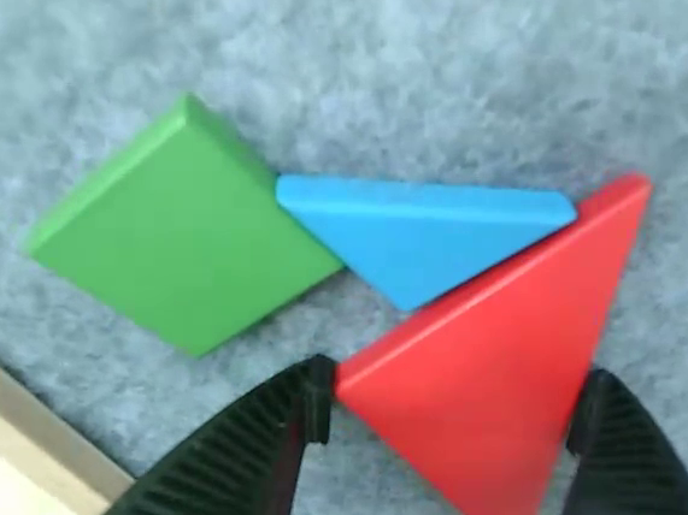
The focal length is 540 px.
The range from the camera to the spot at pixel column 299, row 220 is 0.085 m.
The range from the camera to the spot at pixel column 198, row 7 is 0.082 m.
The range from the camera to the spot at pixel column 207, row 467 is 0.087 m.
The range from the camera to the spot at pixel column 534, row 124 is 0.089 m.
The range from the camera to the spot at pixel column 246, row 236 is 0.087 m.
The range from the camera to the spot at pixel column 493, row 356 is 0.100 m.
